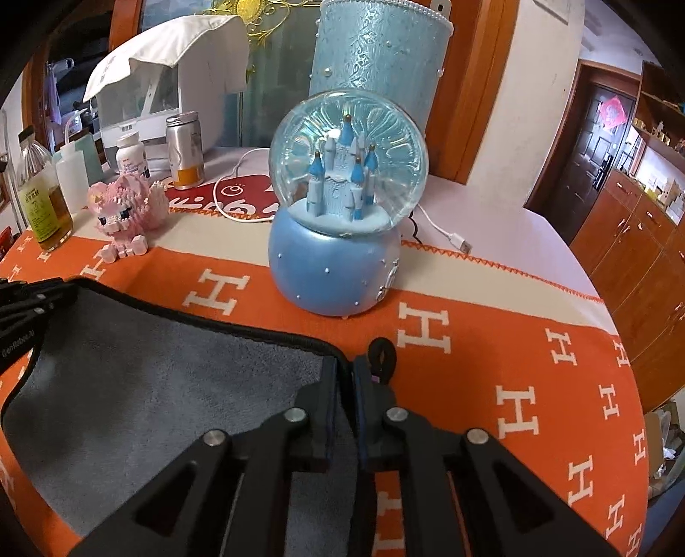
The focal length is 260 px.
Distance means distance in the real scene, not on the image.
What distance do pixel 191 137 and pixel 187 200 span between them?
90mm

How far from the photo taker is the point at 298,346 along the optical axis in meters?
0.166

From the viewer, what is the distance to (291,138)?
133mm

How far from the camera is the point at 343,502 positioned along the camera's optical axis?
100 mm

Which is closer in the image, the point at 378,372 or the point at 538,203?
the point at 378,372

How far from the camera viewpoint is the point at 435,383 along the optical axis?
173 mm

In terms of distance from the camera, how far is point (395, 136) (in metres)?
0.123

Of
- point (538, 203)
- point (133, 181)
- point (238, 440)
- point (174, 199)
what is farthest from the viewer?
point (538, 203)

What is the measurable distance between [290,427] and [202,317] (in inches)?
5.50

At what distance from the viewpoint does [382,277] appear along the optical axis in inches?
6.96

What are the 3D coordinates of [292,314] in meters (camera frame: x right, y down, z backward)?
(-0.039, 0.015, -0.196)

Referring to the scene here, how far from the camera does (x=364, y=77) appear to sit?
168 mm

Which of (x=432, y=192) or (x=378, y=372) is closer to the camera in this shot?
(x=378, y=372)

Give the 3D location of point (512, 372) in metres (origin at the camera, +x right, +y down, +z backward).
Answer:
(0.145, 0.067, -0.184)

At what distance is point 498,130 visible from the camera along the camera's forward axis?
36.4 centimetres

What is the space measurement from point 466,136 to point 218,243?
1.523 ft

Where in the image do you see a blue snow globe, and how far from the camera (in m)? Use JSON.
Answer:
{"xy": [343, 223], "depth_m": 0.152}

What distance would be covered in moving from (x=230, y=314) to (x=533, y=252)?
1.364 ft
